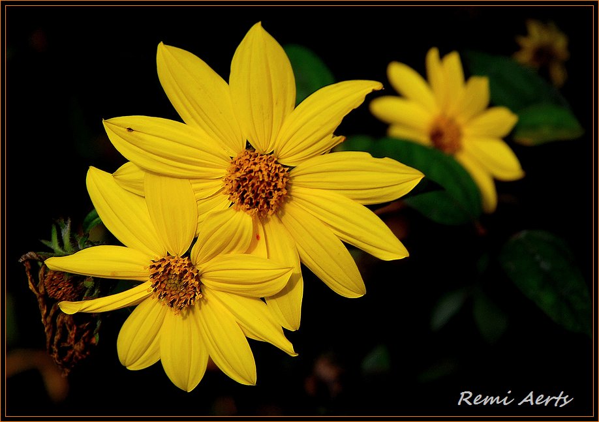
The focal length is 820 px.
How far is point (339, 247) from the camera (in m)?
0.186
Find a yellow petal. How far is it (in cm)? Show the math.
Pixel: (356, 176)
Endpoints: (291, 171), (417, 181)
Apparent size = √((417 - 291)² + (181 - 171)²) = 126 px
True size ≈ 2.9 cm
Distance from the camera = focal length · true size / apparent size = 820 · 2.9 / 126 = 18.9 cm
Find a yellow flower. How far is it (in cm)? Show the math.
Pixel: (269, 164)
Endpoints: (159, 75), (397, 258)
Apparent size = √((397 - 159)² + (258 - 75)²) = 300 px
True size ≈ 6.8 cm
Distance from the camera = focal length · true size / apparent size = 820 · 6.8 / 300 = 18.6 cm
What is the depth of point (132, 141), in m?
0.182
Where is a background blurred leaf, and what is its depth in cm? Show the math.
Pixel: (435, 171)
Endpoints: (350, 137), (479, 214)
Apparent size = √((479 - 350)² + (214 - 137)²) = 150 px
True size ≈ 4.3 cm
Distance from the camera = focal length · true size / apparent size = 820 · 4.3 / 150 = 23.5 cm
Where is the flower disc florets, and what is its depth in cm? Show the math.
Pixel: (256, 183)
Endpoints: (237, 156), (276, 211)
Apparent size = √((276 - 237)² + (211 - 156)²) = 67 px
True size ≈ 1.6 cm
Distance from the camera = focal length · true size / apparent size = 820 · 1.6 / 67 = 19.6 cm
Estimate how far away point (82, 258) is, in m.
0.186
